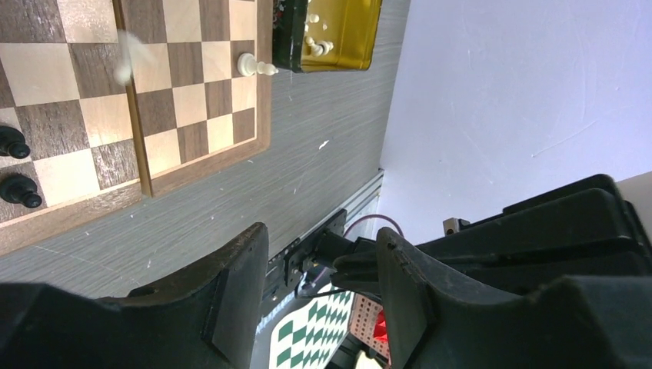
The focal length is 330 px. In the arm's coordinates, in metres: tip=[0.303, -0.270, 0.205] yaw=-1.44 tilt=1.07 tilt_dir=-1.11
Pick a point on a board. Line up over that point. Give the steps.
Board: at (202, 105)
Where the gripper would land: (110, 145)
Gap right in the image ≈ 0.078 m
Gap up in the image ≈ 0.004 m
Image right, in the arm's axes = (cos(yaw), sin(yaw)) = (cos(-1.44), sin(-1.44)) = (0.130, -0.991)
Image up, in the arm's axes = (-sin(yaw), cos(yaw)) = (0.991, 0.130)
Move = gap right · image right + gap up · image up = 0.078 · (0.130, -0.991) + 0.004 · (0.991, 0.130) = (0.014, -0.077) m
Target = tip + move = (0.303, -0.270) + (0.014, -0.077) = (0.317, -0.347) m
Distance to move = √(0.014² + (-0.077)²) = 0.078 m
Lined up before moving (within 0.02 m)? 0.078 ≥ 0.02, so no
